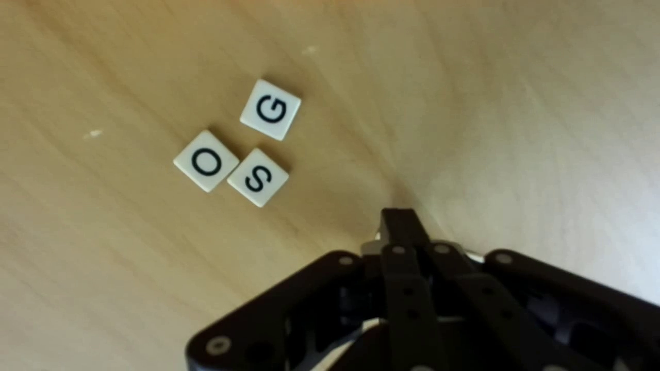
the tile at (x=204, y=160) width estimate (centimetres) ... 1.9
